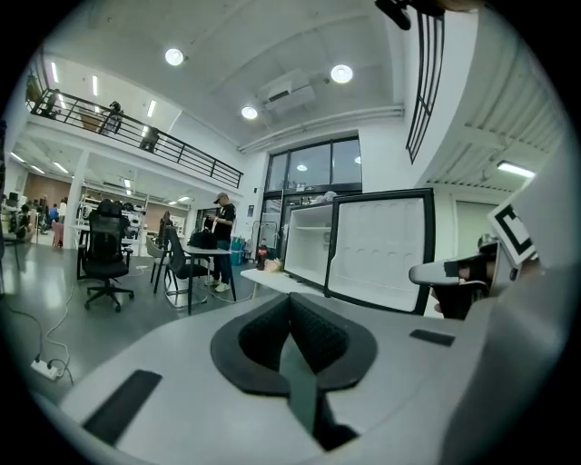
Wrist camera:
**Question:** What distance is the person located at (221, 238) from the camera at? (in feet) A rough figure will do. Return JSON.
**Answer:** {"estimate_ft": 7}

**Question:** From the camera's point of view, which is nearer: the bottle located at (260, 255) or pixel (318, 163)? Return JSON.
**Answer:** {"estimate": "bottle located at (260, 255)"}

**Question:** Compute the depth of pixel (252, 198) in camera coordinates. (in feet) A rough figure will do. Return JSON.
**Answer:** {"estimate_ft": 16}

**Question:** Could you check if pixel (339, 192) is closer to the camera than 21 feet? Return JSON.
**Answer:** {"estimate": true}

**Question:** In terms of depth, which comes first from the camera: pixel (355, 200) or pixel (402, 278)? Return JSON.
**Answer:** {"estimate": "pixel (402, 278)"}

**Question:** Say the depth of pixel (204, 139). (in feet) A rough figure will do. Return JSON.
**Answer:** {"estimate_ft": 13}

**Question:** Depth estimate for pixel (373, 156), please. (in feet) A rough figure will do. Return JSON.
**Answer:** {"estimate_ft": 10}

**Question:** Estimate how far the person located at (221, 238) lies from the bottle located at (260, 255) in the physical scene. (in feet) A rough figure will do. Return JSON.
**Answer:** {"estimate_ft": 5}

